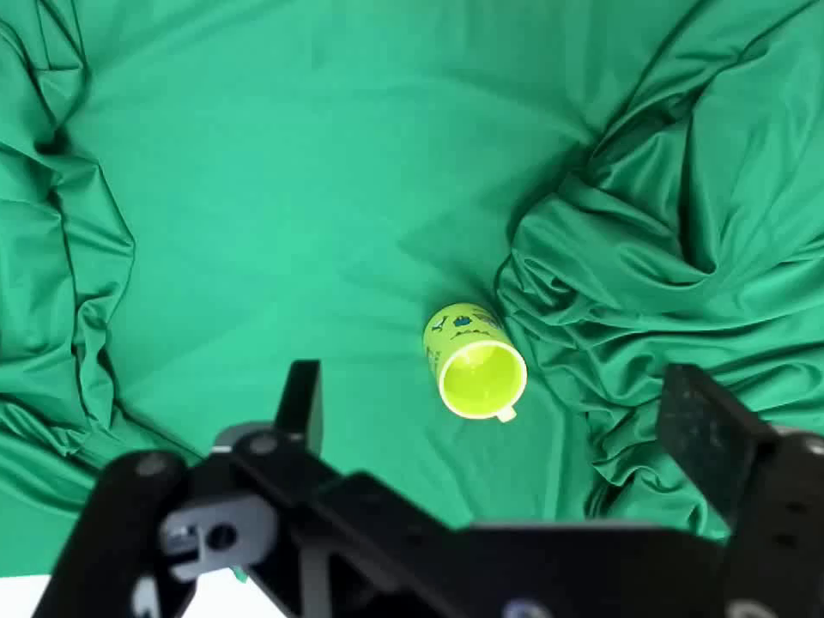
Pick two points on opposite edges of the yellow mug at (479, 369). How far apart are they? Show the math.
Physical size ≈ 12.1 cm
Opposite edges: (457, 303), (495, 416)
Size in pixels = √((495 - 457)² + (416 - 303)²) = 119 px
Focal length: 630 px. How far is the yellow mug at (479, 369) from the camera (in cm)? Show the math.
Depth = focal length · physical size / size in pixels = 630 · 12.1 / 119 = 64.1 cm
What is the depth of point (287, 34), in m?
0.548
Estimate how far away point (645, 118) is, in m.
0.594
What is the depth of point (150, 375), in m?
0.665
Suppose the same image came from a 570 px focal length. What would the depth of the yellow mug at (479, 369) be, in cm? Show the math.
Depth = focal length · physical size / size in pixels = 570 · 12.1 / 119 = 58.0 cm
